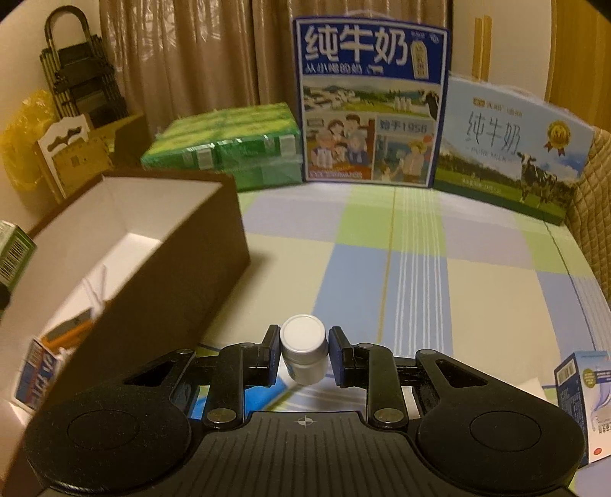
depth at the point at column 398, row 46 ... 11.7 inches
lens-to-point at column 351, row 455 distance ... 1.8 inches
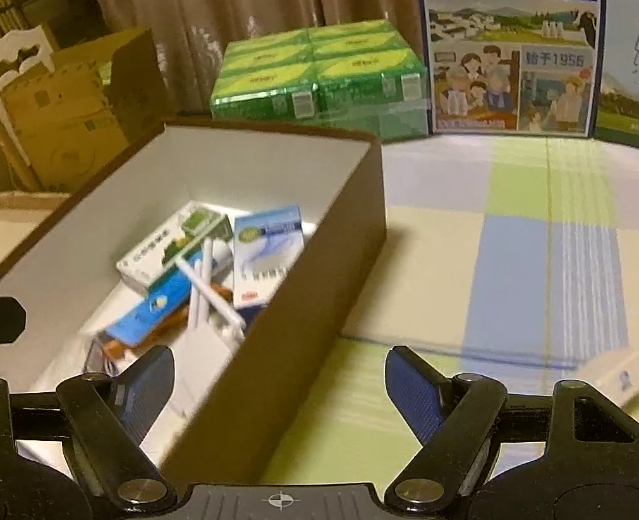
depth at the point at column 512, row 456 ... 10.1 inches
lens-to-point at column 272, row 126 distance ... 17.0 inches
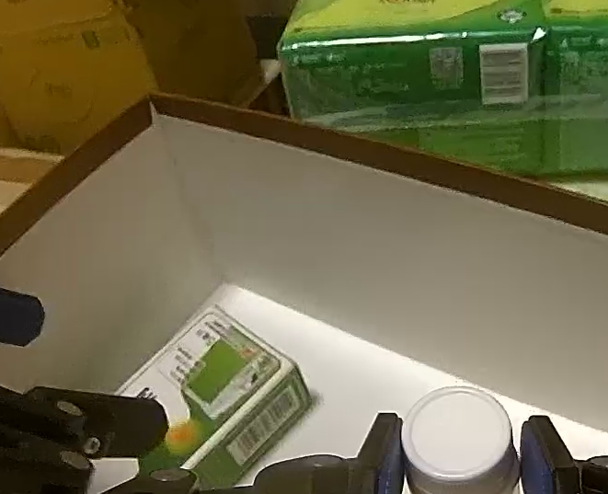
depth at the point at column 84, row 254 ... 11.2 inches
lens-to-point at column 467, row 483 distance ... 4.6 inches
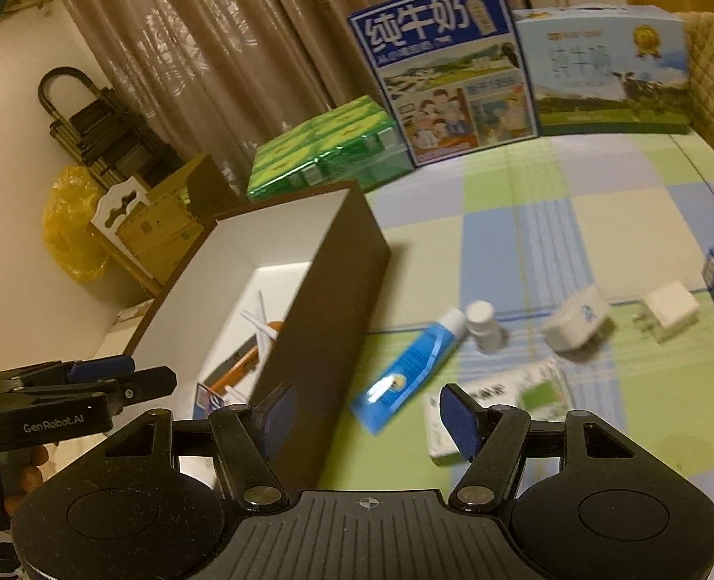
depth at the point at column 553, row 93 ... 17.2 inches
lens-to-point at column 279, row 130 distance ... 61.7 inches
